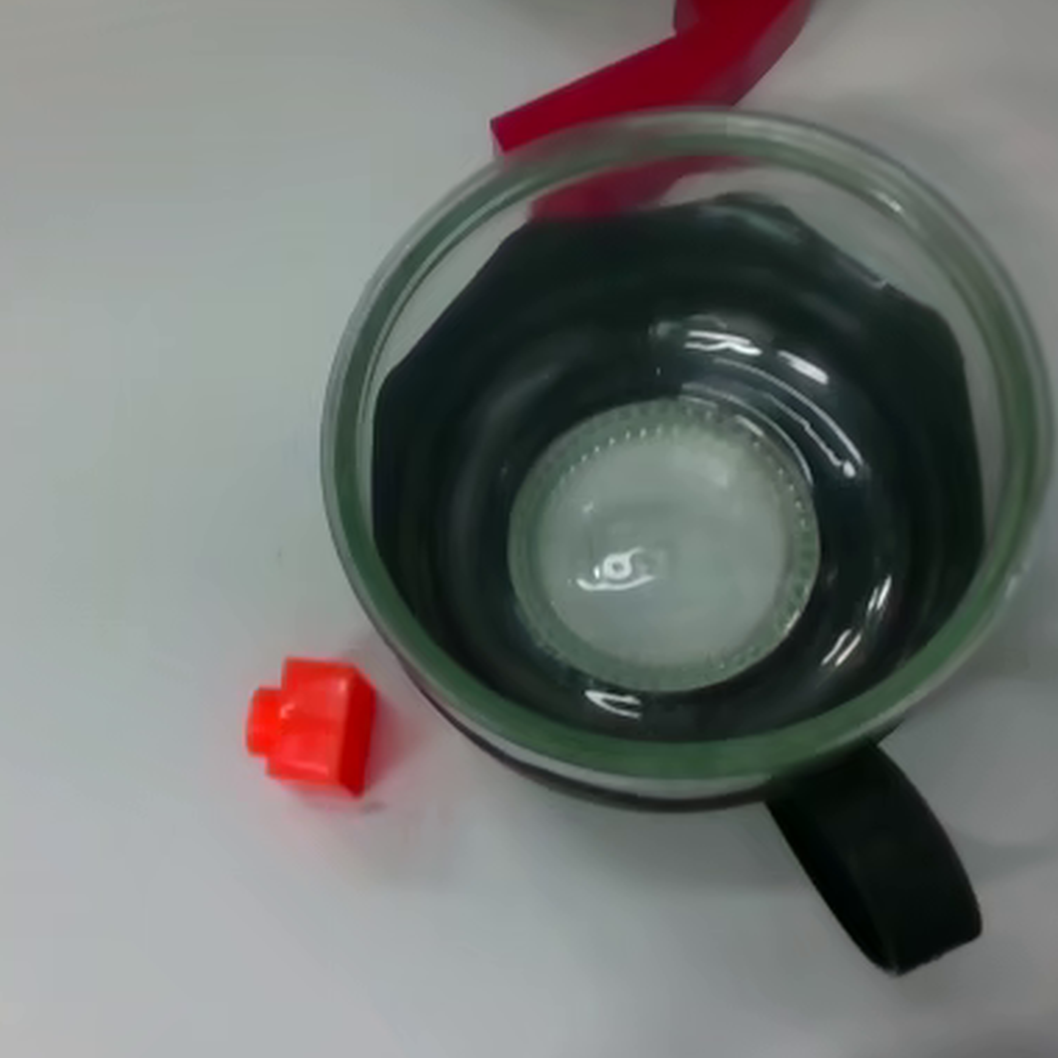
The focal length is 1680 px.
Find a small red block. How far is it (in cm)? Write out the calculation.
Location: (310, 725)
Edges: (301, 784), (320, 660)
Span in the image = sqrt((320 - 301)^2 + (784 - 660)^2) = 125 px
Actual span ≈ 1.6 cm
Distance = focal length * actual span / span in the image = 1680 * 1.6 / 125 = 21.5 cm
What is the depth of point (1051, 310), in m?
0.23
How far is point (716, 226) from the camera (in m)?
0.21
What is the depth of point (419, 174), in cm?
24.7
